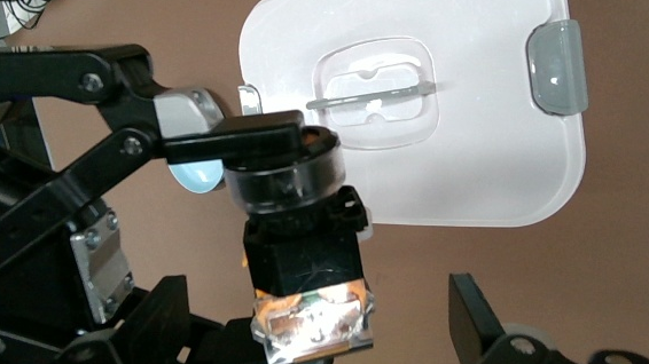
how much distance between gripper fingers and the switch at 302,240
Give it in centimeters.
From the end effector fingertips to the switch at 302,240 it is 2.2 cm.
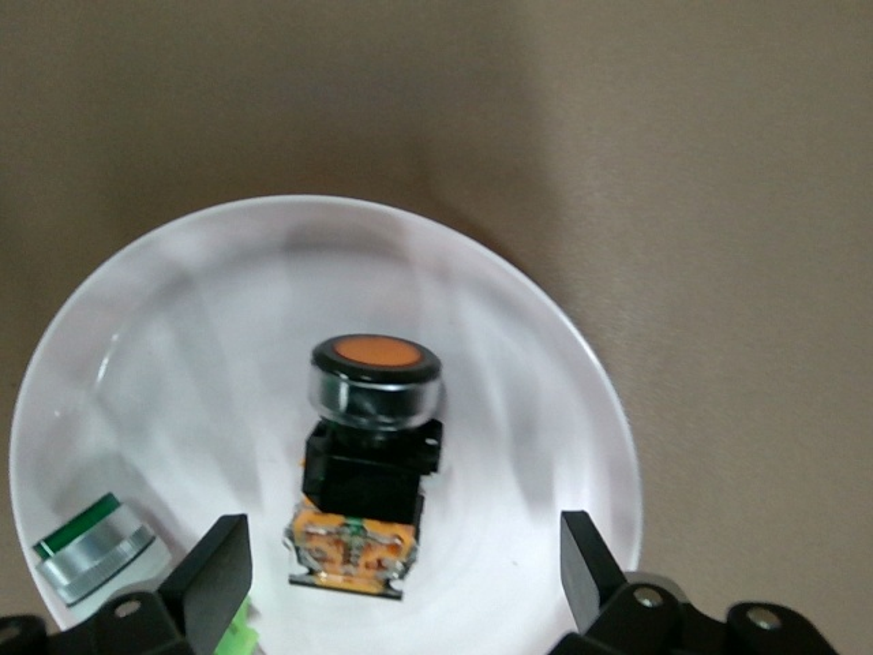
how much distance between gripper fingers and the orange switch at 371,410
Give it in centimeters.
From the end effector fingertips to the orange switch at 371,410 it is 5.3 cm.
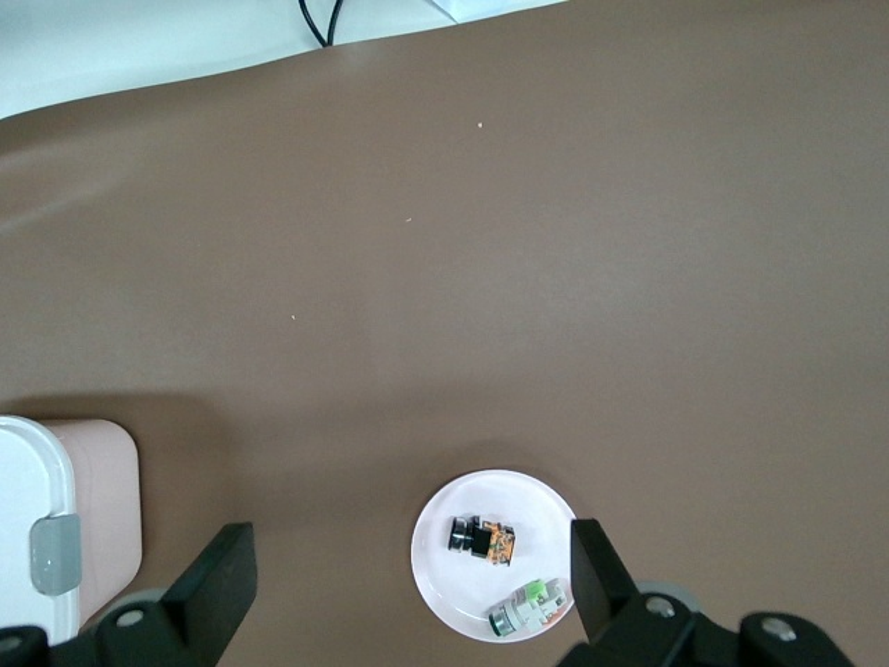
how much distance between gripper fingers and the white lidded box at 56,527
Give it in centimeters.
From the end effector fingertips to the white lidded box at 56,527 it is 44.9 cm.
